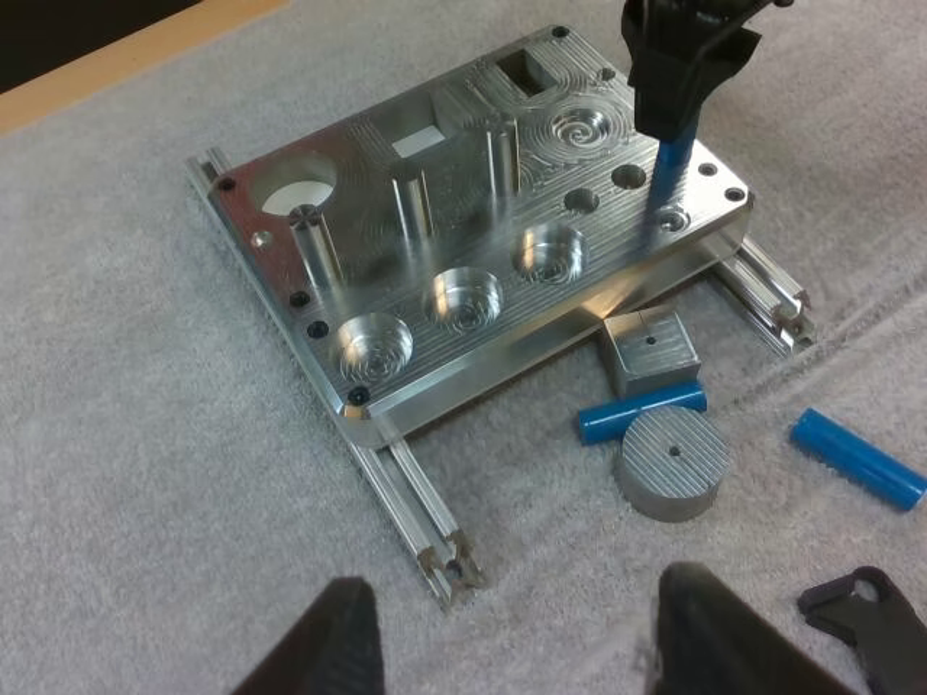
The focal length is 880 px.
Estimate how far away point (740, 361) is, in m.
0.478
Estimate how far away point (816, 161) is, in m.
0.550
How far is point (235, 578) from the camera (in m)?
0.431
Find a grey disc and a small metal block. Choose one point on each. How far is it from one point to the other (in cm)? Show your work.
Grey disc: at (674, 462), depth ≈ 41.8 cm
Small metal block: at (648, 354), depth ≈ 45.0 cm
Difference in the image plane ≈ 5.2 cm
Depth difference = 45.0 - 41.8 = 3.2 cm
Straight-line distance = √(difference in the image plane² + depth difference²) = √(5.2² + 3.2²) = 6.1 cm
